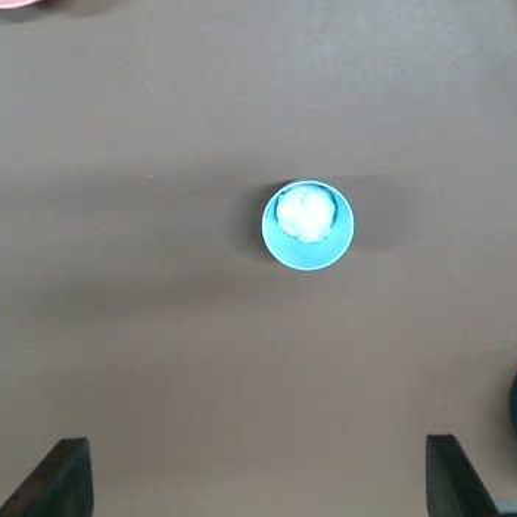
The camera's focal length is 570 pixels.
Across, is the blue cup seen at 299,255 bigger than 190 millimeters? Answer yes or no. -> no
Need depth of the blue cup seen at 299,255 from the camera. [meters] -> about 0.51 meters
